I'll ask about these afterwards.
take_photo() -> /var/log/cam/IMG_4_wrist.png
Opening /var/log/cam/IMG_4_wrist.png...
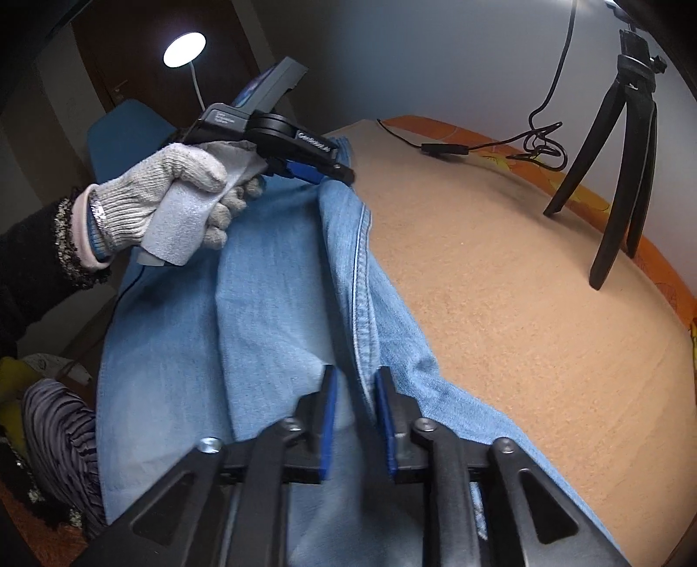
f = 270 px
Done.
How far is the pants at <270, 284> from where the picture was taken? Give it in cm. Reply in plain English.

20.1 centimeters from the camera.

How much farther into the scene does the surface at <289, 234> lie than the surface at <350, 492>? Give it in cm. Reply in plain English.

Close to 13.6 centimeters.

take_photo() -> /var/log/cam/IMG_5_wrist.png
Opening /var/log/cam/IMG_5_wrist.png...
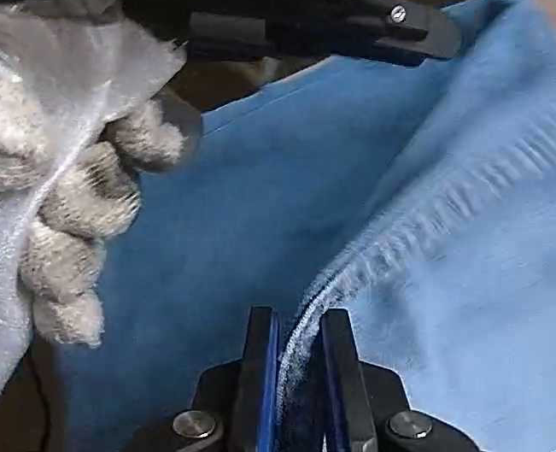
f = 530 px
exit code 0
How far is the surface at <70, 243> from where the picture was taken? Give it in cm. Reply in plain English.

11.1 centimeters, roughly.

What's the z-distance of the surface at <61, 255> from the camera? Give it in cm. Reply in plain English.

About 10.9 centimeters from the camera.

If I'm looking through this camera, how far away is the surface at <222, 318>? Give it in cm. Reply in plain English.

18.1 centimeters or so.

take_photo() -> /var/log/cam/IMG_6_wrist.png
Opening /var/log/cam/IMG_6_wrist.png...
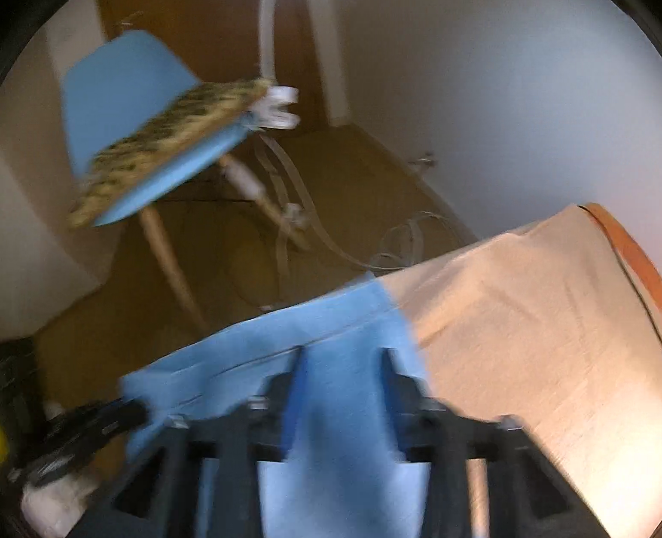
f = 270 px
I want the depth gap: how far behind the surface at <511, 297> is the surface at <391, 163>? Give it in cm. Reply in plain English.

By about 65.6 centimeters.

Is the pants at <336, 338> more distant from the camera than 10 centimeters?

Yes

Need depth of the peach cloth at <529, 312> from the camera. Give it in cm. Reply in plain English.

Roughly 16.2 centimeters from the viewpoint.

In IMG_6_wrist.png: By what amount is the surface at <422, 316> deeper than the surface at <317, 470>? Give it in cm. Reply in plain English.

Depth difference is 6.1 centimeters.

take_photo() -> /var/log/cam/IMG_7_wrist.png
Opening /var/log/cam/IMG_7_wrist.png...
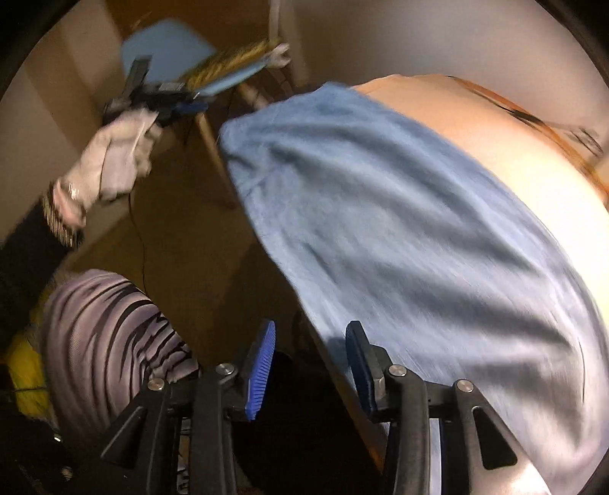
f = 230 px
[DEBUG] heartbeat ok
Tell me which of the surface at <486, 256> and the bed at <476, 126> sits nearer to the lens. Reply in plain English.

The nearer one is the surface at <486, 256>.

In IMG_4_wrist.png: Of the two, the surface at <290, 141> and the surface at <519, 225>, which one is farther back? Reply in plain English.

My answer is the surface at <519, 225>.

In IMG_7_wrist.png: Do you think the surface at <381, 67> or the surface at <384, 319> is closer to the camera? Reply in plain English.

Closer: the surface at <384, 319>

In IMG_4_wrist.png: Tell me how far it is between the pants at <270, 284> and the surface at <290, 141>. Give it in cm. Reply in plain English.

About 10.9 centimeters apart.

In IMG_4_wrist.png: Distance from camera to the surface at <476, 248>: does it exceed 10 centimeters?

Yes

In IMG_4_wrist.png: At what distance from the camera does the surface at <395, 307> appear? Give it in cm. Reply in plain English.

15.1 centimeters from the camera.

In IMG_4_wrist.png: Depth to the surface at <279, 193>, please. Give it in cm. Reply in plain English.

Approximately 29.9 centimeters.

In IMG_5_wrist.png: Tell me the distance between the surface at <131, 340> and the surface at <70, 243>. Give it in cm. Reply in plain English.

Close to 9.3 centimeters.

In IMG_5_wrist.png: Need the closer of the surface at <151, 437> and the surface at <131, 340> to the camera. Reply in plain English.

The surface at <151, 437>.

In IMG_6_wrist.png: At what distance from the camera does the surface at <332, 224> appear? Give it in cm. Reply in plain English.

Around 72.6 centimeters.

